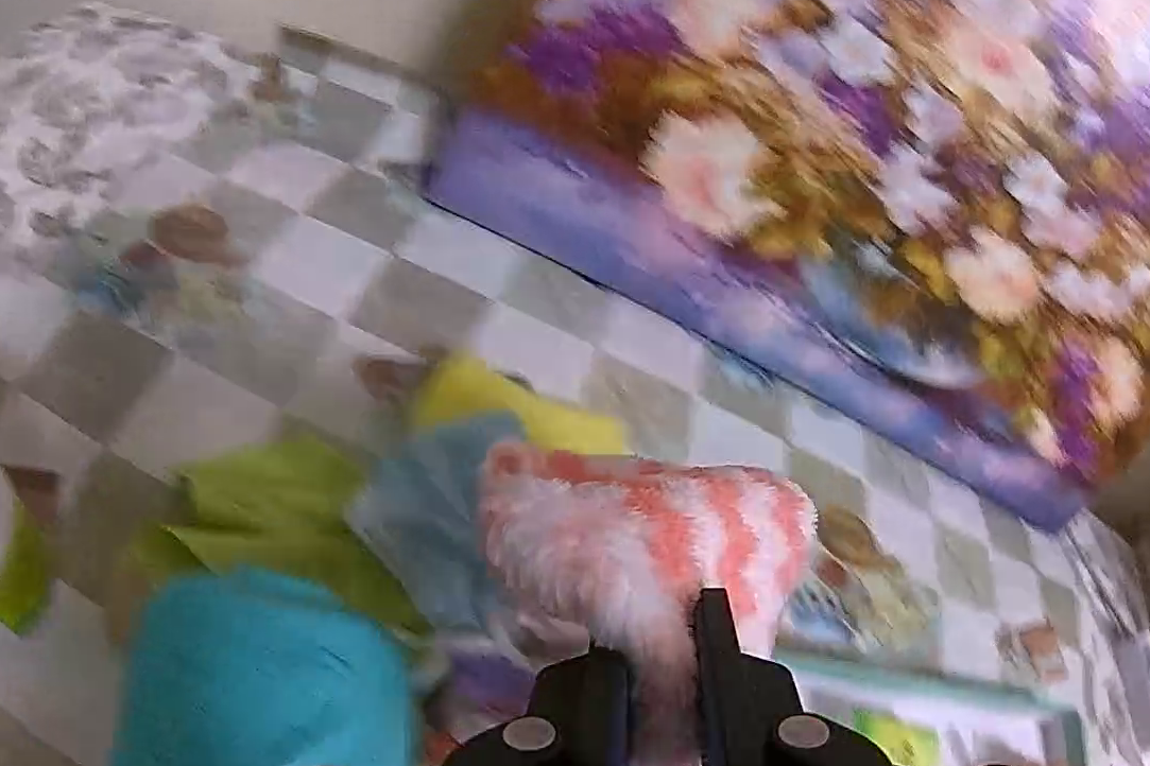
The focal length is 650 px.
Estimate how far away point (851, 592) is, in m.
0.364
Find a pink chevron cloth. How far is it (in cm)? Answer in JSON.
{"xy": [612, 547], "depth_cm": 11.9}
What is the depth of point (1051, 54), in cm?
29.9
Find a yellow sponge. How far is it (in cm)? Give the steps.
Location: (464, 385)
Edge pixels: (418, 389), (604, 415)
Size in pixels = √((604 - 418)² + (415 - 389)²) = 188 px
Real size ≈ 8.8 cm
Depth = focal length · real size / size in pixels = 650 · 8.8 / 188 = 30.4 cm
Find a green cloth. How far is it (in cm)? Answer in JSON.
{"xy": [263, 505], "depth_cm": 22.8}
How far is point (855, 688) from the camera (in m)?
0.311
